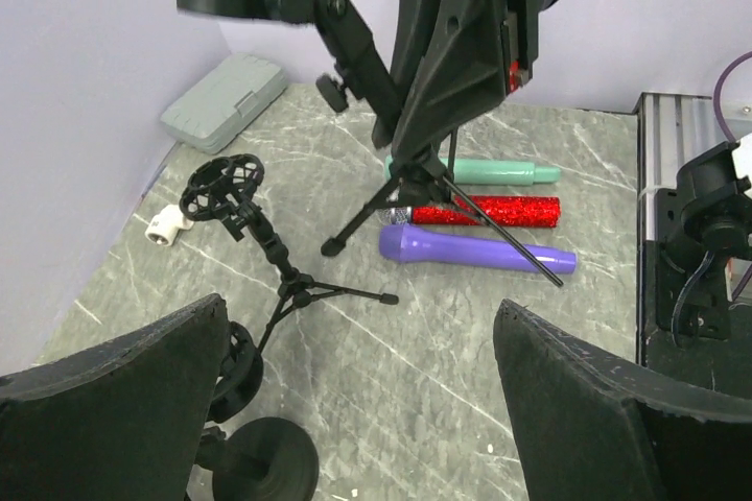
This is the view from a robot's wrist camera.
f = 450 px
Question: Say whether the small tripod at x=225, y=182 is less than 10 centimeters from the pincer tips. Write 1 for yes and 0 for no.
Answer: 0

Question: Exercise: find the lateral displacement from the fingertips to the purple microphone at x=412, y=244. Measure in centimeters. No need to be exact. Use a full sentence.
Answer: To be in line with the purple microphone at x=412, y=244, the fingertips should slide 4 centimeters to the right.

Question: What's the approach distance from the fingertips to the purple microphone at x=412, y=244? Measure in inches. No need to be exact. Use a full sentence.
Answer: The approach depth from the fingertips to the purple microphone at x=412, y=244 is about 11 inches.

